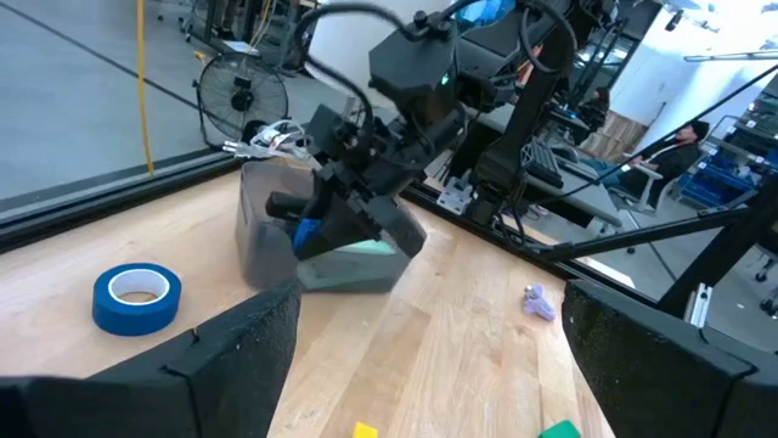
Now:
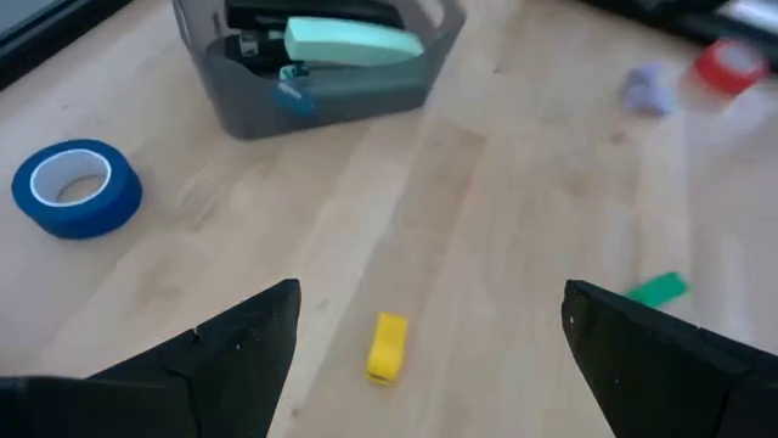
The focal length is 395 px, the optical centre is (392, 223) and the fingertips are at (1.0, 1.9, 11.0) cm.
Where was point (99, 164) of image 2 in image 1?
[160, 284]
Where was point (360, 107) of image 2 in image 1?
[348, 282]
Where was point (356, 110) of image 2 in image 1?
[345, 283]
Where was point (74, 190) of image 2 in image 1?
[130, 299]
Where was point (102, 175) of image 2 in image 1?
[159, 292]
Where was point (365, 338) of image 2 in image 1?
out of view
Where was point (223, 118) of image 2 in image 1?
[246, 271]
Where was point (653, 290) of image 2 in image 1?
[554, 433]
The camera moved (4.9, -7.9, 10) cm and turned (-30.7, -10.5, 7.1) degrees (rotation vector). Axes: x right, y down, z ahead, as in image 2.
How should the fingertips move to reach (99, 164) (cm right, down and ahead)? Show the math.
Match in image 1: (160, 284)
Lens distortion: small
Corrected for the turn = (160, 284) rotated by (30.7, 10.5, -7.1) degrees = (238, 92)
Shift in x = 238 - 99 = 139 px
Pixels from centre = 238 - 392 = -154 px
Depth = (focal length * move right - pixels from centre * move ahead) / shift = (395 * 4.9 - (-154) * 10) / 139 = (1935.5 - (-1540)) / 139 = 3475.5 / 139 = 25.0 cm
Right of the camera ≈ -18.8 cm
Down from the camera ≈ -3.7 cm
From the fingertips = (right, down, depth) - fingertips = (-18.8, -3.7, 25.0) - (1.0, 1.9, 11.0) = (-19.8, -5.6, 14.0) cm
Would the fingertips close on that exact spot? no
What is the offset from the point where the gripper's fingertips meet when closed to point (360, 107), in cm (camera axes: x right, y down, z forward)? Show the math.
Match in image 1: (348, 282)
Lens distortion: small
Corrected for the turn = (348, 282) rotated by (30.7, 10.5, -7.1) degrees = (416, 63)
Shift in x = 416 - 360 = 56 px
Pixels from centre = 416 - 392 = 24 px
Depth = (focal length * move right - pixels from centre * move ahead) / shift = (395 * 4.9 - 24 * 10) / 56 = (1935.5 - 240) / 56 = 1695.5 / 56 = 30.3 cm
Right of the camera = (x - centre x) * depth / focal length = (360 - 392) * 30.3 / 395 = -2.5 cm
Down from the camera = (y - centre y) * depth / focal length = (107 - 223) * 30.3 / 395 = -8.9 cm
From the fingertips = (right, down, depth) - fingertips = (-2.5, -8.9, 30.3) - (1.0, 1.9, 11.0) = (-3.5, -10.8, 19.3) cm
Would the fingertips close on that exact spot? no
